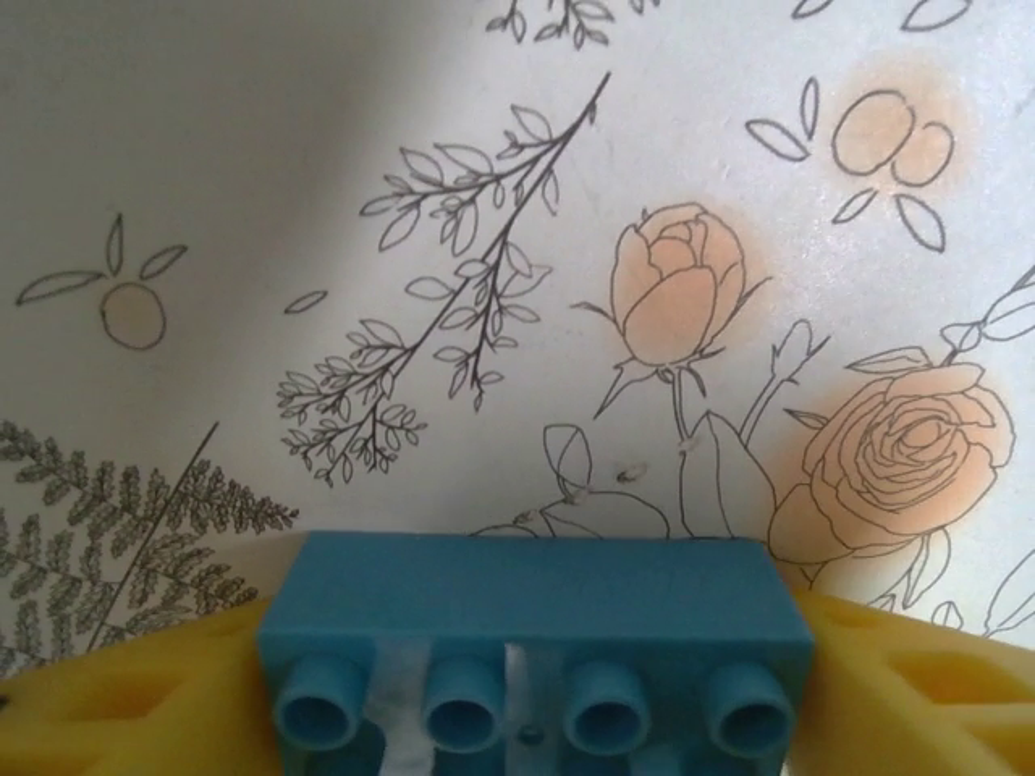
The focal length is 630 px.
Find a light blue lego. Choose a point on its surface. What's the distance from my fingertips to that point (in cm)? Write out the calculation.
Where the fingertips would meet: at (535, 619), depth ≈ 9.4 cm
Light blue lego: at (570, 655), depth ≈ 7.3 cm
Ahead = object depth - fingertip depth = 7.3 - 9.4 = -2.1 cm
Right of the fingertips ≈ 0.4 cm
Down from the fingertips ≈ -0.3 cm
Straight-line distance = sqrt(ahead^2 + right^2 + down^2) = sqrt((-2.1)^2 + 0.4^2 + (-0.3)^2) = 2.2 cm
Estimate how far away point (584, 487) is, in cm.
8.4
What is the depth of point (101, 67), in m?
0.065
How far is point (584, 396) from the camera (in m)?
0.079
